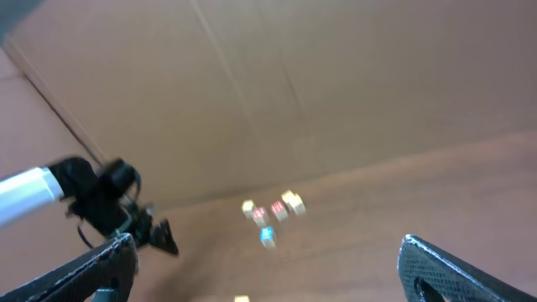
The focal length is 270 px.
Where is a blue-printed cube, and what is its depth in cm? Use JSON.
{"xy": [267, 237], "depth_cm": 65.3}
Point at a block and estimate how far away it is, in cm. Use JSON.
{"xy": [278, 209], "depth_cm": 72.5}
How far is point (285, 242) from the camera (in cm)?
65.1
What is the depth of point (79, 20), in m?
0.747
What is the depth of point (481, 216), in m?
0.494
